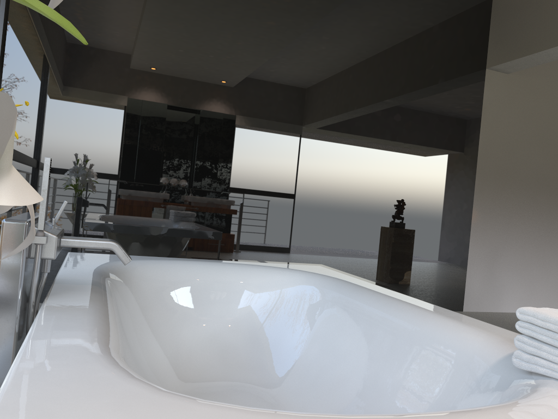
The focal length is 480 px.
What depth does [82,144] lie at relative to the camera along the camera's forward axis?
3375mm

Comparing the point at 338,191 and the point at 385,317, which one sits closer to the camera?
the point at 385,317

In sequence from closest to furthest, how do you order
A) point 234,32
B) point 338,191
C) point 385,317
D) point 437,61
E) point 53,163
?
1. point 385,317
2. point 53,163
3. point 234,32
4. point 338,191
5. point 437,61

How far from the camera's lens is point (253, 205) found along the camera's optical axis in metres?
3.82

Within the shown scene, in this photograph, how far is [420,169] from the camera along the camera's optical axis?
14.3 feet

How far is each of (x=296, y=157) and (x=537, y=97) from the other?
2.68 meters

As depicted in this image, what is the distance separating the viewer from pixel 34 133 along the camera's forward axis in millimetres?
3268

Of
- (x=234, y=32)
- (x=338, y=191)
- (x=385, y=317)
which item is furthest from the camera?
(x=338, y=191)

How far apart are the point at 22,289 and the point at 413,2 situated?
411 cm

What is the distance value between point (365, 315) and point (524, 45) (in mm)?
3434

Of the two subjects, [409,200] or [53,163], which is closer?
[53,163]

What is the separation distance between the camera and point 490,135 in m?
4.63

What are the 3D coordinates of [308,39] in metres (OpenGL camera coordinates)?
(0.24, 1.35, -3.95)

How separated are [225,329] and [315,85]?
93.3 inches

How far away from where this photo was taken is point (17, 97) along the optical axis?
323 cm

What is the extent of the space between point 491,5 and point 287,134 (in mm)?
2453

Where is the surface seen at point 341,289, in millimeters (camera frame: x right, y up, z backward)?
(276, -377, -2138)

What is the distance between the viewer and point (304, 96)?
155 inches

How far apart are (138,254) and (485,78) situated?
3.54 m

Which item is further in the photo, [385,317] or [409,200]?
[409,200]

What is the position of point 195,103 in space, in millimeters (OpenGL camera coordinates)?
(-626, 758, -3643)

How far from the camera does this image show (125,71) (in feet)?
11.4

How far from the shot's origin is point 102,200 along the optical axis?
3.43 metres
